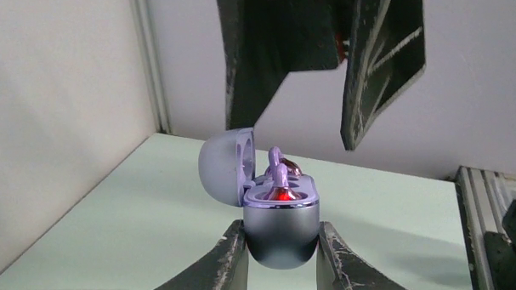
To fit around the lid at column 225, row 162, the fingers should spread 20 millimetres.
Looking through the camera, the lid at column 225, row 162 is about 123 millimetres away.
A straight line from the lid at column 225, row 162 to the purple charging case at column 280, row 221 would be 27 millimetres long.
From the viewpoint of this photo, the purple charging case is 121 millimetres away.
